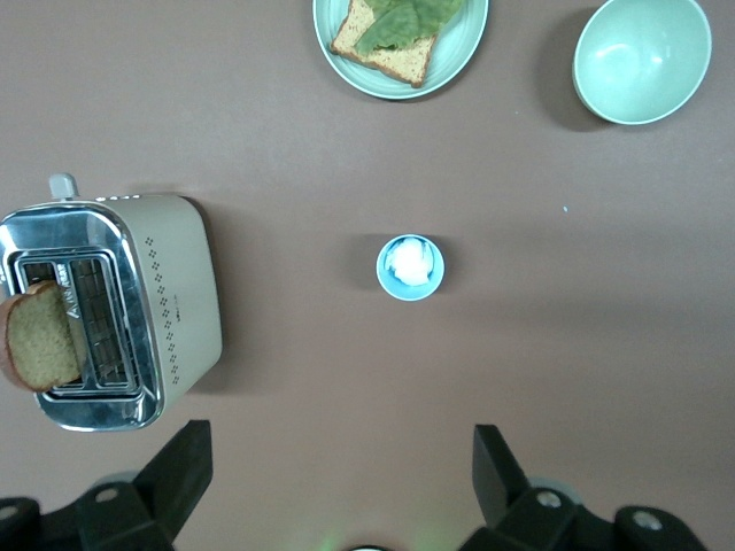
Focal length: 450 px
[request] Ranking the surface at <620, 486> and the surface at <688, 161> by distance from the camera, which comes out farther?
[reply] surface at <620, 486>
[request] If I'm looking through this camera, how far away is the surface at <199, 515>? In inches, please.
[reply] 28
[request] Report the point-to-point distance between the surface at <199, 515> and the surface at <195, 132>. In inches, please.
[reply] 24
[request] i need the depth for the surface at <503, 488>
In inches, please.
[reply] 5
